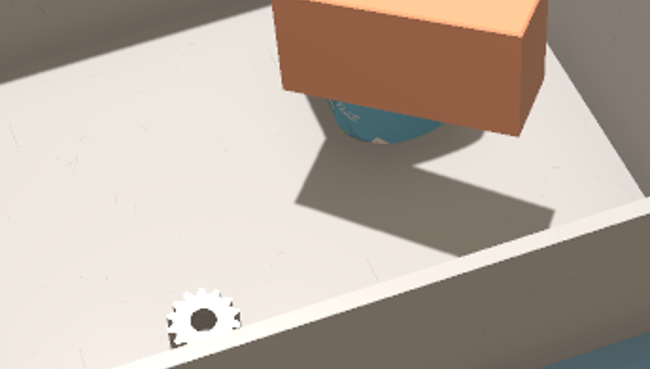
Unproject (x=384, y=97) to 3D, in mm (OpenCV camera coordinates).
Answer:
(29, -43, 685)

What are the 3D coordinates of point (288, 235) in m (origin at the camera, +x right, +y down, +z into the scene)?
(-0.020, 0.028, 0.756)

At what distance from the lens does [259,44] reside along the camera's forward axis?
2.743ft

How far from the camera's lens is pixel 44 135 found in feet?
2.613

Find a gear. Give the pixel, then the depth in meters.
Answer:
[199,316], 0.715 meters

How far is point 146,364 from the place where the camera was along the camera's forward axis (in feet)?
1.895

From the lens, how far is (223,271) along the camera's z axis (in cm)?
74.2

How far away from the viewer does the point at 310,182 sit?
2.547 feet

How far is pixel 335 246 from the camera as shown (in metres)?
0.752

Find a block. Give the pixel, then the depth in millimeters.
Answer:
[412, 35], 649 millimeters

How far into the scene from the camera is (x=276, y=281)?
29.09 inches

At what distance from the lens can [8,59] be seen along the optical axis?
2.690 feet
